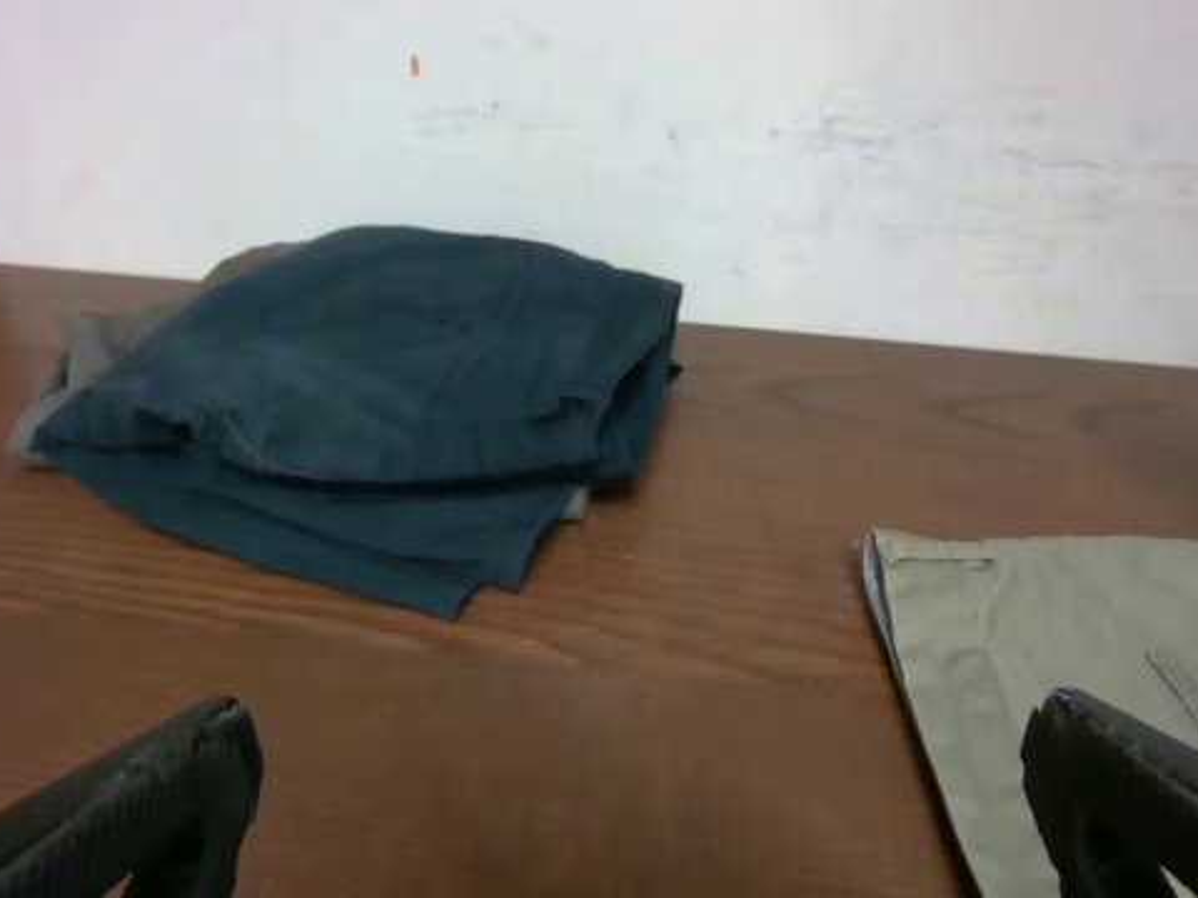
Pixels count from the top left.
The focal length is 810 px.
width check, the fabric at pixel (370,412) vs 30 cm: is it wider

No.

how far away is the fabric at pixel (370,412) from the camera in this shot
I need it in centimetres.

39.0 cm.

